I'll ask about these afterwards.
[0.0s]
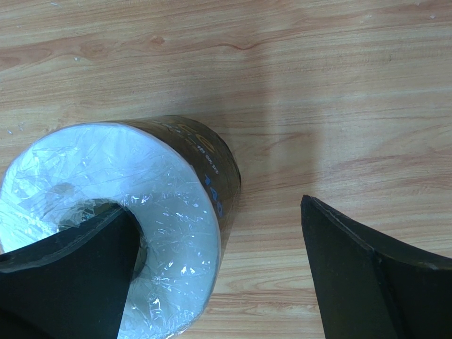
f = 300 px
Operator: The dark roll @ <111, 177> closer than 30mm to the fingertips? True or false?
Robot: false
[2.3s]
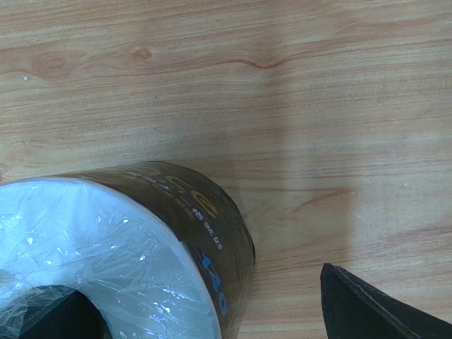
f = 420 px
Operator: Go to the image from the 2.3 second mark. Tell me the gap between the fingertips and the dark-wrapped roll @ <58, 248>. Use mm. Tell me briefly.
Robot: Approximately 59mm.
